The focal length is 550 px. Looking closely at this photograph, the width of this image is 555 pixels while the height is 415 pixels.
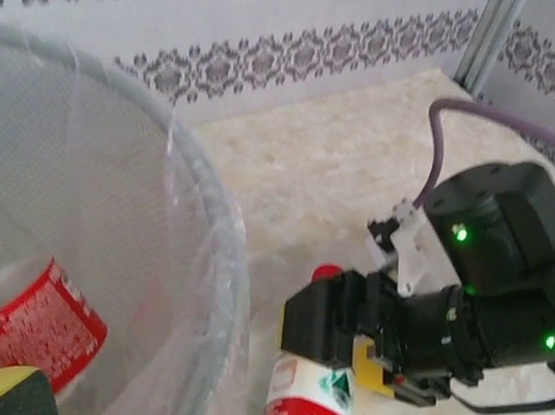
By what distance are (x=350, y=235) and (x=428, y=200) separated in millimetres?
263

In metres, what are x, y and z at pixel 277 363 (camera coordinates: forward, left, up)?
(0.420, -0.001, -0.118)

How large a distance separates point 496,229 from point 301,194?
34.5cm

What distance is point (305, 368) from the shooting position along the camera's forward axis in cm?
39.5

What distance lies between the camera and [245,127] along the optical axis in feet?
2.201

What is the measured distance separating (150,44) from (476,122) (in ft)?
1.498

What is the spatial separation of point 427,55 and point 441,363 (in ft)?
1.915

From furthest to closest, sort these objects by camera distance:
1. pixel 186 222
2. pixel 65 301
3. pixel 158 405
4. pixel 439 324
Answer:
pixel 439 324
pixel 65 301
pixel 186 222
pixel 158 405

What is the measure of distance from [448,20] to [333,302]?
0.569 m

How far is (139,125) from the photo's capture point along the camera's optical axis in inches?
8.93

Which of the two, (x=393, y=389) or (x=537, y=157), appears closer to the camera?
(x=393, y=389)

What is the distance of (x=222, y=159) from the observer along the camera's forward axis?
62.4 centimetres

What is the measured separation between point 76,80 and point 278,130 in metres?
0.448

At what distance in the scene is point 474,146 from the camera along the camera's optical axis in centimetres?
72.9

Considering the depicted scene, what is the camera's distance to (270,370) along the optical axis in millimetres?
456

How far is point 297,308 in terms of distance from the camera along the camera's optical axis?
0.383 meters

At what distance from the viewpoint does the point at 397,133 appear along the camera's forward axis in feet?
2.348

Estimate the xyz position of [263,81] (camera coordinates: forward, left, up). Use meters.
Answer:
(0.668, 0.016, 0.152)

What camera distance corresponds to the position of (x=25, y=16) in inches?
18.58

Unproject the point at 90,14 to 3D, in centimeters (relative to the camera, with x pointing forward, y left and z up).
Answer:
(50.0, 16.6, 17.2)

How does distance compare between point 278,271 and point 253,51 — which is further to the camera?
point 253,51

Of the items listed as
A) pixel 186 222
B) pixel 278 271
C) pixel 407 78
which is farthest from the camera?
pixel 407 78

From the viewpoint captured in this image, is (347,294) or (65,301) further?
(347,294)
